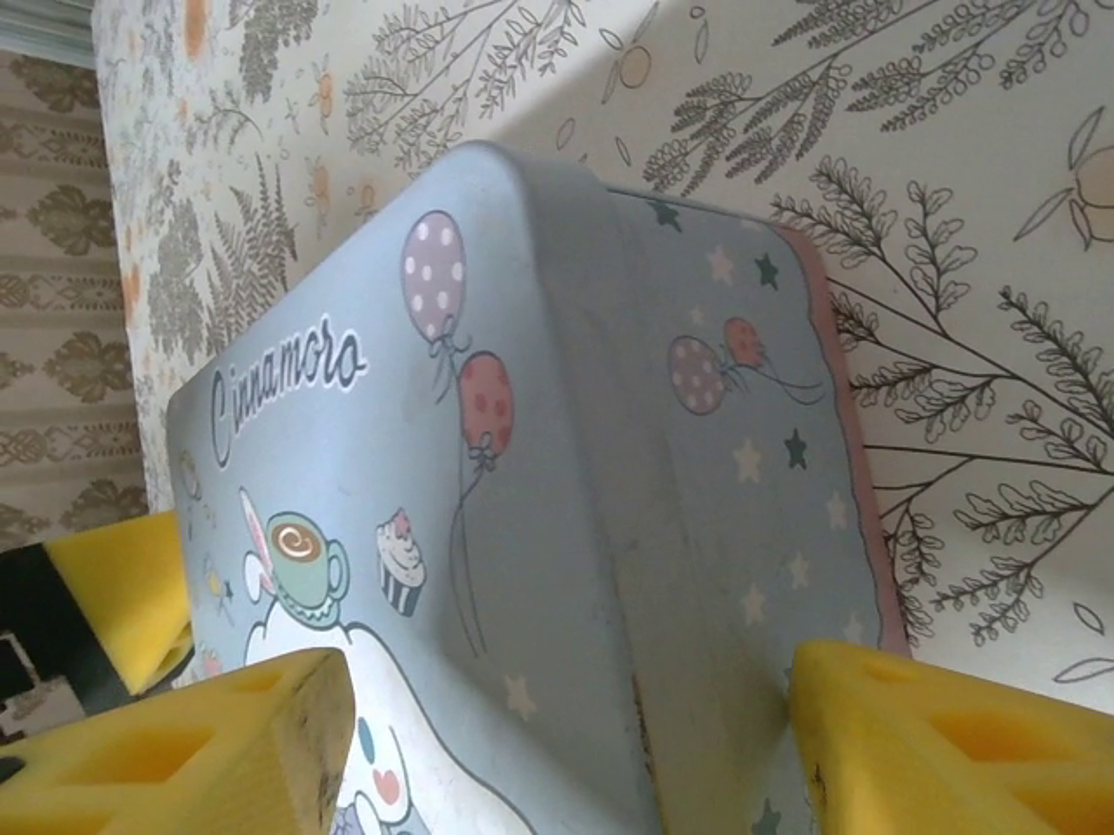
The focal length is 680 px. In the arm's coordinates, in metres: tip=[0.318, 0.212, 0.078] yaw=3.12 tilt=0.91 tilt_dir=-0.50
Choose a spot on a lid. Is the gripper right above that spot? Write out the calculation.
Lid: pixel (524, 437)
Where the gripper would land: (570, 675)
Gap right in the picture ~ 0.006 m (measured in the arm's xy plane; from this camera angle, the point appears left of the landing spot)
Gap up in the picture ~ 0.034 m
Picture right, in the arm's axes = (cos(yaw), sin(yaw)) = (cos(3.12), sin(3.12)) = (-1.000, 0.022)
Picture up, in the arm's axes = (-sin(yaw), cos(yaw)) = (-0.022, -1.000)
Move = gap right * picture right + gap up * picture up = 0.006 * (-1.000, 0.022) + 0.034 * (-0.022, -1.000) = (-0.007, -0.034) m
Target = tip + move = (0.318, 0.212) + (-0.007, -0.034) = (0.311, 0.178) m
Length of the move = sqrt((-0.007)**2 + (-0.034)**2) = 0.035 m
Lined up (within 0.02 m)? 0.035 >= 0.02, so no
